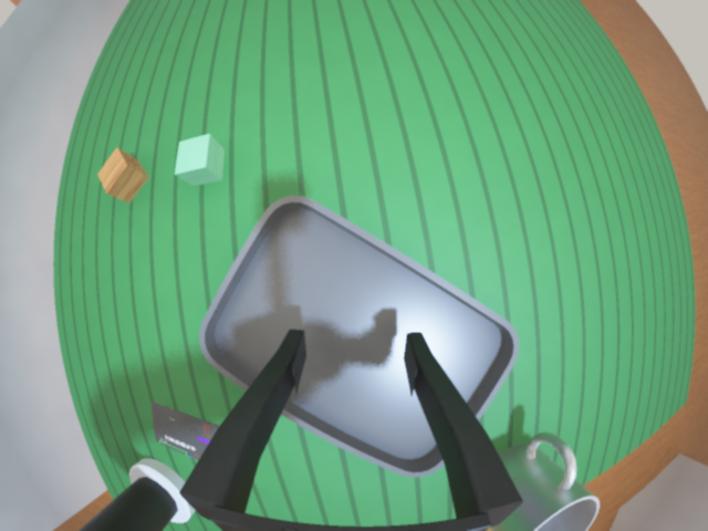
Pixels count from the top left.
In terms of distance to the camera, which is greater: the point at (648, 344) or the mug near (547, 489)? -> The point at (648, 344).
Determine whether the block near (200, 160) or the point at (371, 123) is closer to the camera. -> The block near (200, 160).
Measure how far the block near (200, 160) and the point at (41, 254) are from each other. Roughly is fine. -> 405mm.
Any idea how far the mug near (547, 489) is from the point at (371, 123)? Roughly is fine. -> 350mm.
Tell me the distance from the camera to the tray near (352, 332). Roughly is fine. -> 219mm.
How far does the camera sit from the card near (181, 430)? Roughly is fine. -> 215mm.
